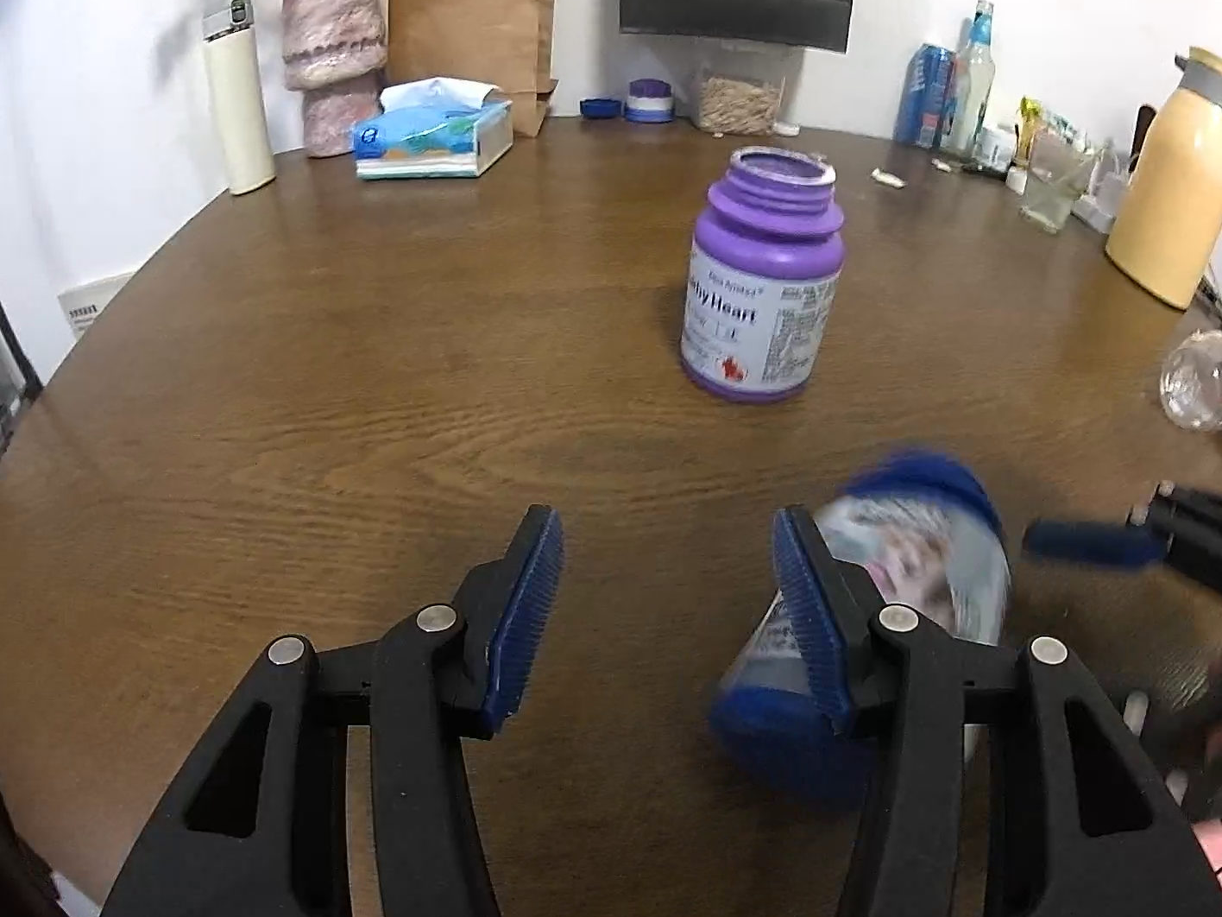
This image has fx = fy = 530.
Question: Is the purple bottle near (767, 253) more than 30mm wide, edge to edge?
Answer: yes

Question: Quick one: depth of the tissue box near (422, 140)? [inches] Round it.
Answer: The tissue box near (422, 140) sits about 16in away.

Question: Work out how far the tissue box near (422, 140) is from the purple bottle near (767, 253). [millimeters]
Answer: Close to 367mm.

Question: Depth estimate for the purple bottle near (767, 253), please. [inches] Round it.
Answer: 8in or so.

